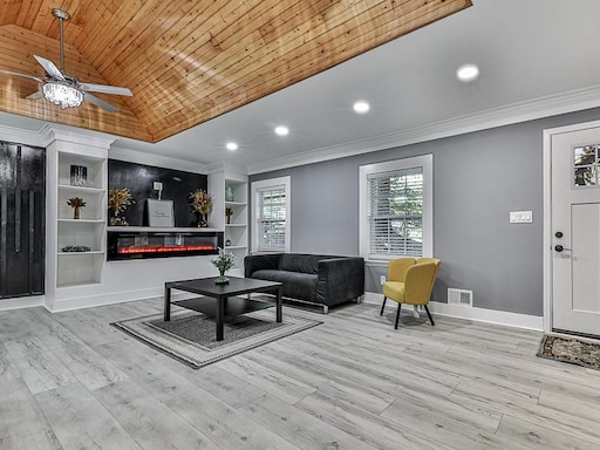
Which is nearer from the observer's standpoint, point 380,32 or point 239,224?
point 380,32

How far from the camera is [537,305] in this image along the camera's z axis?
3.28 metres

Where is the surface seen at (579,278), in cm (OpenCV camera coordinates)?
(288, 55, 304)

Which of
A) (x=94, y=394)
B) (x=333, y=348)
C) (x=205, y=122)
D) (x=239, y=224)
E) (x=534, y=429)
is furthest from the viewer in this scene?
(x=239, y=224)

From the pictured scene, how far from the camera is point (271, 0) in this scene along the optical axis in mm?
2660

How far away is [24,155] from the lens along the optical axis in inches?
196

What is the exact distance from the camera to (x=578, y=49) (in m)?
2.36

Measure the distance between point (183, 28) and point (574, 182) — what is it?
4.27 metres

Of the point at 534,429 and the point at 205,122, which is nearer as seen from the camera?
the point at 534,429

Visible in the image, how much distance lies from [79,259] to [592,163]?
699 centimetres

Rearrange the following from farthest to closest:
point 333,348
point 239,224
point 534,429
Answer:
point 239,224, point 333,348, point 534,429

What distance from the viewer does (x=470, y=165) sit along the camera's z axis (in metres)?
3.85

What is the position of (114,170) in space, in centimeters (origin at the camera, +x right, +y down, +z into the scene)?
(-308, -92, 572)

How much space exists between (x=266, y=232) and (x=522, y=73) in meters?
5.16

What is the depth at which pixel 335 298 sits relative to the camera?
14.3 ft

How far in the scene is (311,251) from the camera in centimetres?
579

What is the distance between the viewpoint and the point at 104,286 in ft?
17.0

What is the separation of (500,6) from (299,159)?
13.6ft

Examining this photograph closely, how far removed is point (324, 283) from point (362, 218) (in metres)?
1.29

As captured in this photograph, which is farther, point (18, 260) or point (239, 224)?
point (239, 224)

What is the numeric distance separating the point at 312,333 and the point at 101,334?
87.2 inches

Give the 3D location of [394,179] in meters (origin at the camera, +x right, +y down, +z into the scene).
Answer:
(1.43, -0.67, 4.68)

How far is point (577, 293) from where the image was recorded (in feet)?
9.99
